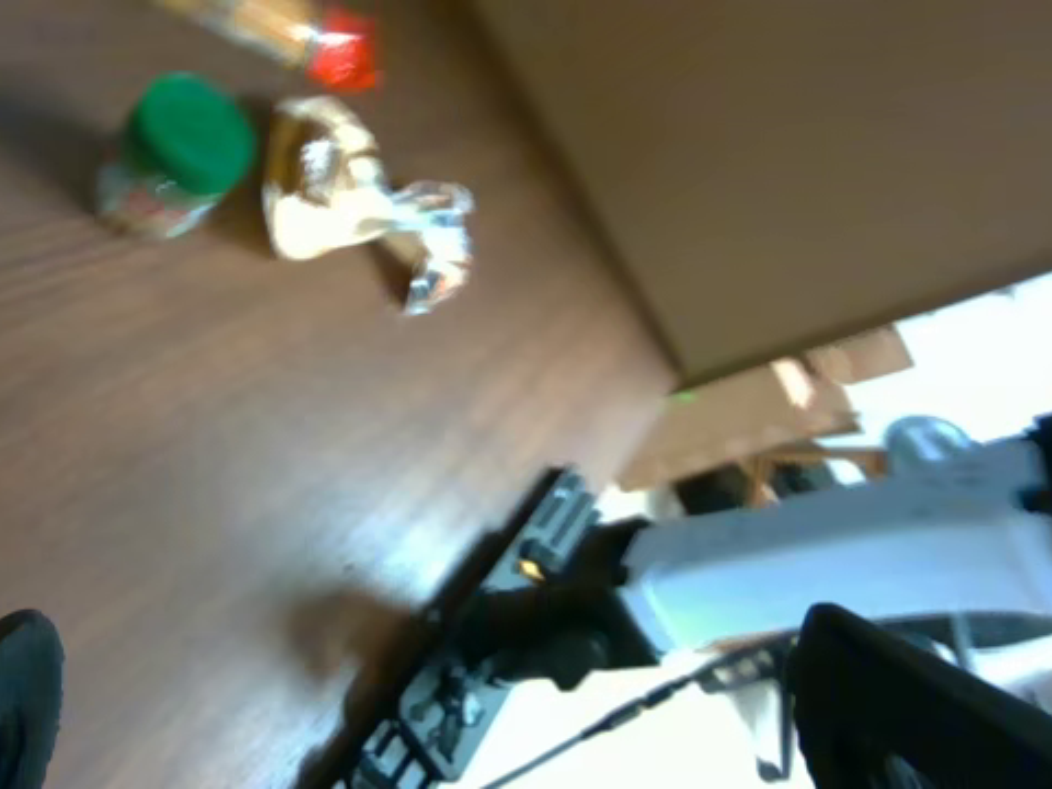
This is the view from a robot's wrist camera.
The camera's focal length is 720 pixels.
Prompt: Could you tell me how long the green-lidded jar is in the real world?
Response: Approximately 10.0 cm.

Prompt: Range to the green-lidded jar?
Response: 39.2 cm or so.

